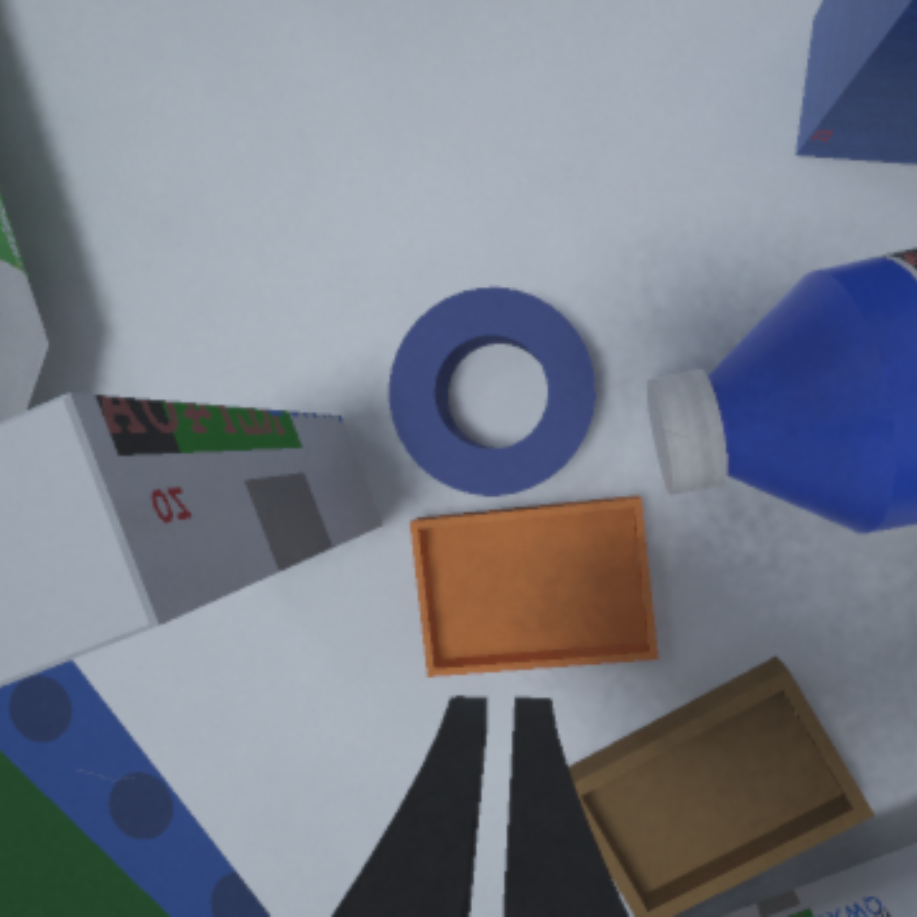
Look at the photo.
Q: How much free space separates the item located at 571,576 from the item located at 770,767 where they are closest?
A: 0.019 m
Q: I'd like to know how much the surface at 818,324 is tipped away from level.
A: 52 deg
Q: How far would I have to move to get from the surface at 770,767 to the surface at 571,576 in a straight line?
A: 0.081 m
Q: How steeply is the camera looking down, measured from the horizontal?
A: 79 deg
